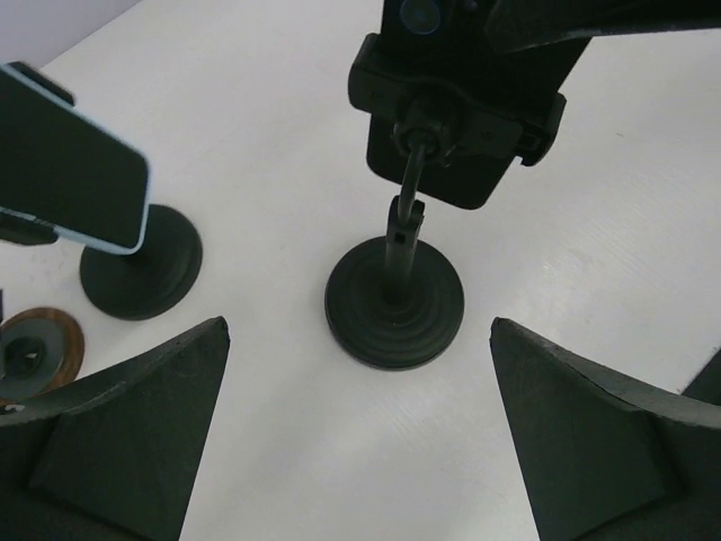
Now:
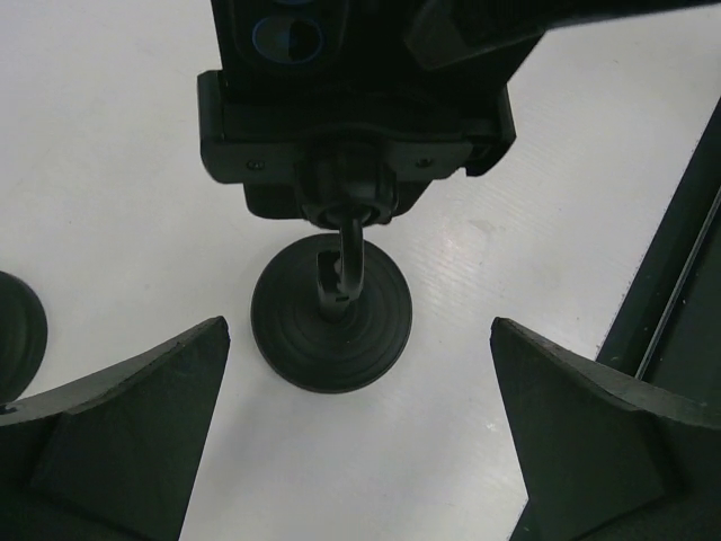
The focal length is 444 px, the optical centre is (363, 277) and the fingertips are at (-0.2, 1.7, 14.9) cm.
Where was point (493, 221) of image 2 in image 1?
[593, 254]
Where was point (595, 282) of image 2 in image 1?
[686, 330]
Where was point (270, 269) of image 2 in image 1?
[358, 250]
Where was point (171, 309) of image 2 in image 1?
[292, 269]
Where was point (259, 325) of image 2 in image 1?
[331, 296]
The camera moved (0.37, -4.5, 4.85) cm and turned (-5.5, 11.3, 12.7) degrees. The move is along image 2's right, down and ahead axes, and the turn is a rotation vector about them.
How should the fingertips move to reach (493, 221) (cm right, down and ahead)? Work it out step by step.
Match in image 1: (593, 254)
Lens distortion: small
With the camera's turn undone = (593, 254) rotated by (5.5, -11.3, -12.7) degrees = (480, 177)
Shift in y = 177 - 221 = -44 px
Pixels from centre = 177 - 277 = -100 px
Depth = (focal length × move down - pixels from centre × move ahead) / shift = (444 × (-4.5) - (-100) × 4.85) / (-44) = (-1998 - (-485)) / (-44) = -1513 / (-44) = 34.4 cm
Right of the camera = (x - centre x) × depth / focal length = (493 - 363) × 34.4 / 444 = 10.1 cm
Down from the camera = (y - centre y) × depth / focal length = (221 - 277) × 34.4 / 444 = -4.3 cm
Offset = (right, down, depth) - fingertips = (10.1, -4.3, 34.4) - (-0.2, 1.7, 14.9) = (10.3, -6.0, 19.5) cm
Between the fingers? no
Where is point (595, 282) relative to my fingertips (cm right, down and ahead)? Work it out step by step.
Match in image 1: (686, 330)
Lens distortion: small
With the camera's turn undone = (686, 330) rotated by (5.5, -11.3, -12.7) degrees = (567, 229)
Shift in y = 229 - 282 = -53 px
Pixels from centre = 229 - 277 = -48 px
Depth = (focal length × move down - pixels from centre × move ahead) / shift = (444 × (-4.5) - (-48) × 4.85) / (-53) = (-1998 - (-232.8)) / (-53) = -1765.2 / (-53) = 33.3 cm
Right of the camera ≈ 17.6 cm
Down from the camera ≈ 0.4 cm
Offset = (right, down, depth) - fingertips = (17.6, 0.4, 33.3) - (-0.2, 1.7, 14.9) = (17.8, -1.3, 18.4) cm
Between the fingers? no
